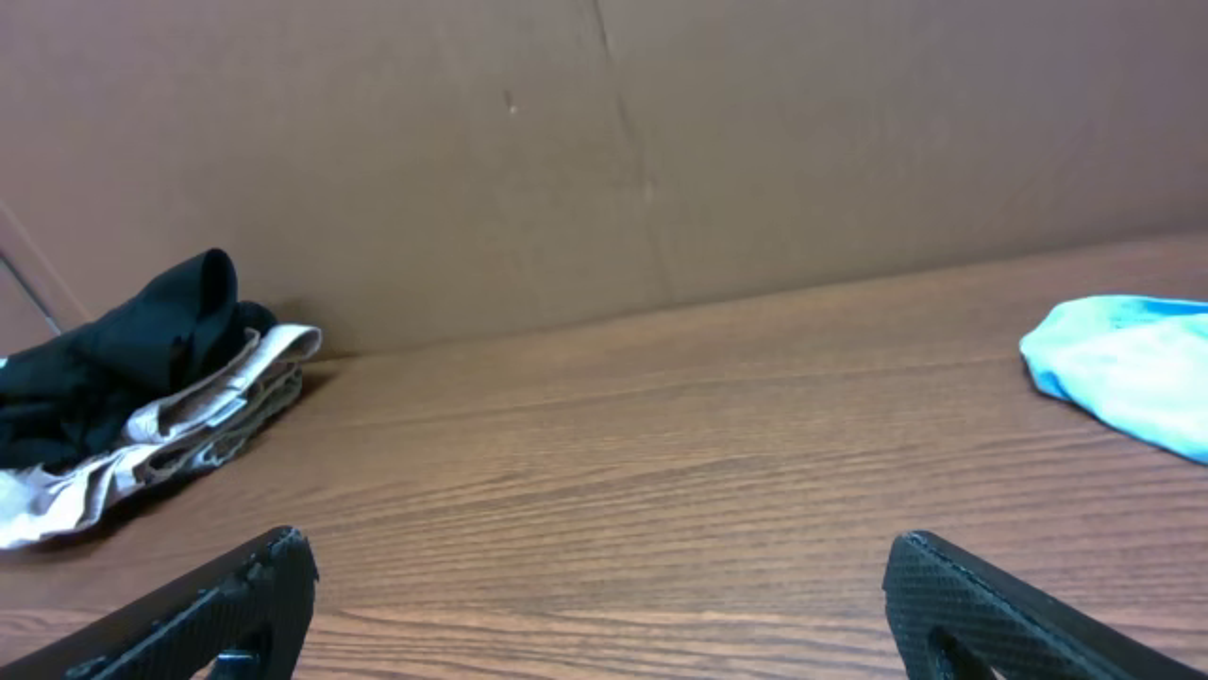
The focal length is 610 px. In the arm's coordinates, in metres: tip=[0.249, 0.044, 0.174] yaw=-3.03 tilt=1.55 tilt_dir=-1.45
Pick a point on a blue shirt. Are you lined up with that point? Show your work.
Blue shirt: pixel (1133, 367)
Going straight down, the gripper lands: below the image
Error right in the image ≈ 0.276 m
Error up in the image ≈ 0.242 m
Image right, in the arm's axes = (cos(yaw), sin(yaw)) = (cos(-3.03), sin(-3.03)) = (-0.994, -0.111)
Image up, in the arm's axes = (-sin(yaw), cos(yaw)) = (0.111, -0.994)
Move = error right · image right + error up · image up = 0.276 · (-0.994, -0.111) + 0.242 · (0.111, -0.994) = (-0.247, -0.271) m
New position = tip + move = (0.249, 0.044) + (-0.247, -0.271) = (0.002, -0.227) m
Length of the move = √((-0.247)² + (-0.271)²) = 0.367 m
Lined up (within 0.02 m)? 0.367 ≥ 0.02, so no
